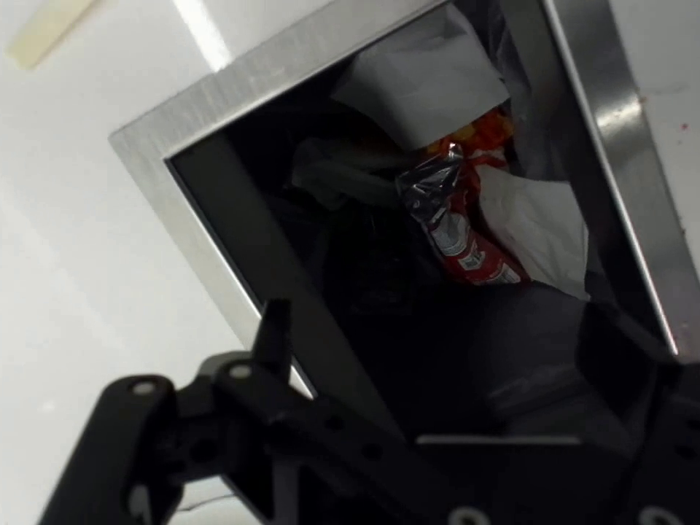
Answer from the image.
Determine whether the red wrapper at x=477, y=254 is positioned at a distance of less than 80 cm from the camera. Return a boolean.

True

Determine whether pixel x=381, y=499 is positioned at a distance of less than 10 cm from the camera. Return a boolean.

True

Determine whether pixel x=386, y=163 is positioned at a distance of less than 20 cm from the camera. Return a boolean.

False

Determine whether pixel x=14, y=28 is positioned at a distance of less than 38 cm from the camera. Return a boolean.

True

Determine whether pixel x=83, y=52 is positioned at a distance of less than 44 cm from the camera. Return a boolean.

True

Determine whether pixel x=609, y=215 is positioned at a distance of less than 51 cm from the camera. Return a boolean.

True

